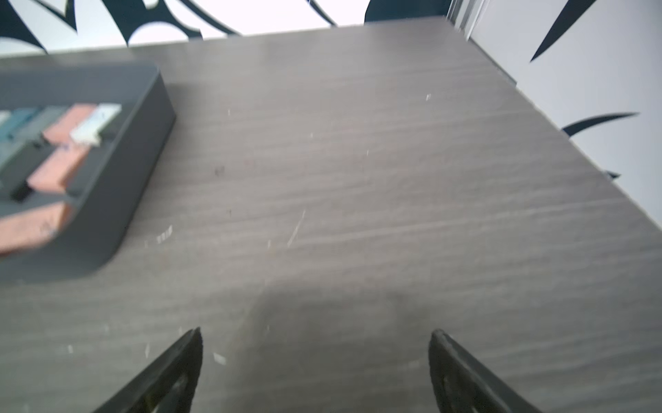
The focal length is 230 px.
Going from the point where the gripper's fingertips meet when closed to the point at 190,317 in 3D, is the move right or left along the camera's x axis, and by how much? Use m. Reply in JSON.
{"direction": "left", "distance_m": 0.077}

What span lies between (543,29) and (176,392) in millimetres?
477

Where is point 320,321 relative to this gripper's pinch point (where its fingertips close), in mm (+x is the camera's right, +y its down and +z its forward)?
(-1, 10, 38)

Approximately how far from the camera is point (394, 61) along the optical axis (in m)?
0.306

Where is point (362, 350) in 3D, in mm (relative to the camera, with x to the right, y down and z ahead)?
(23, 72, 124)

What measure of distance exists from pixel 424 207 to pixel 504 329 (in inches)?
3.25

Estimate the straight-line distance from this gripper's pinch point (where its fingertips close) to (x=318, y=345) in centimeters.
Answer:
3.7

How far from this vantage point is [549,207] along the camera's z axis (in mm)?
174

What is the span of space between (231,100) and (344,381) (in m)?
0.265

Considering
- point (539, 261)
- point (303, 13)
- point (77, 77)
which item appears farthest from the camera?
point (303, 13)

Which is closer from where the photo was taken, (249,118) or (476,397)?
(476,397)

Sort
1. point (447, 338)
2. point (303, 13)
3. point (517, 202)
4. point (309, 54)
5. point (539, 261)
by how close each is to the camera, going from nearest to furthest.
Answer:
1. point (447, 338)
2. point (539, 261)
3. point (517, 202)
4. point (309, 54)
5. point (303, 13)

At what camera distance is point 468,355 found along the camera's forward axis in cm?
7.6

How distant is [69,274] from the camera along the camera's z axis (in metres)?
0.143

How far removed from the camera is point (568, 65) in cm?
26.9

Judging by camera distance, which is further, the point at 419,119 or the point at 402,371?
the point at 419,119

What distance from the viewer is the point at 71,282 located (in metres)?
0.148

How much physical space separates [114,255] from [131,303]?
40 millimetres

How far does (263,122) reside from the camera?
236 millimetres

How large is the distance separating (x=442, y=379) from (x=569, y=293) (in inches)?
4.82

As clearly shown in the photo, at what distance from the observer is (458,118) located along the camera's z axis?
0.772 feet

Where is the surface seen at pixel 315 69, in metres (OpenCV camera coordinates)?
(-0.006, -0.165, 0.297)

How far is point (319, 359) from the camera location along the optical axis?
0.123 m

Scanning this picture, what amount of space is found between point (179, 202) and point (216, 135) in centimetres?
7.7

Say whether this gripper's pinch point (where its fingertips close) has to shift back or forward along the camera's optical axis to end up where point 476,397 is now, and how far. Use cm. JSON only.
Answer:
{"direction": "back", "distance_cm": 3.2}

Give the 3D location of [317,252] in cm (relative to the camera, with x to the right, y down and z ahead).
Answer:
(-0.2, 2.8, 15.6)

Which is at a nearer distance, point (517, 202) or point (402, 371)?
point (402, 371)
